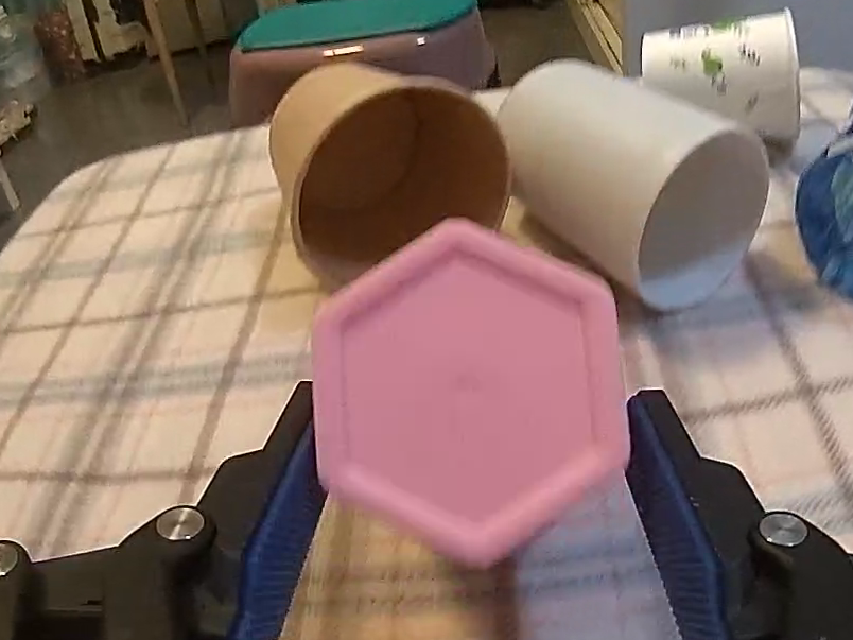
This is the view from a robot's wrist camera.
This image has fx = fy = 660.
### If you were moving the plain white cup located at [656, 185] instead, would you move it left or right, as the camera sees it, to put it dead centre?
left

### To carry something from the plain white cup located at [656, 185] over to the pink hexagonal cup located at [468, 381], which direction in the camera image does the arm travel, right or left?
left

### If the gripper traveled in a straight line from the camera to each object, which trip would be shorter, the brown paper cup located at [379, 156] or the plain white cup located at [656, 185]?
the plain white cup

### A caption banner slides in from one edge of the photo. From which edge, top or bottom, must it come to cover the brown paper cup located at [379, 156] before the pink hexagonal cup located at [468, 381]?
top

### Suppose the photo is turned upside down. Does the pink hexagonal cup located at [468, 381] end up nearer the bottom than the plain white cup located at [656, 185]?
no

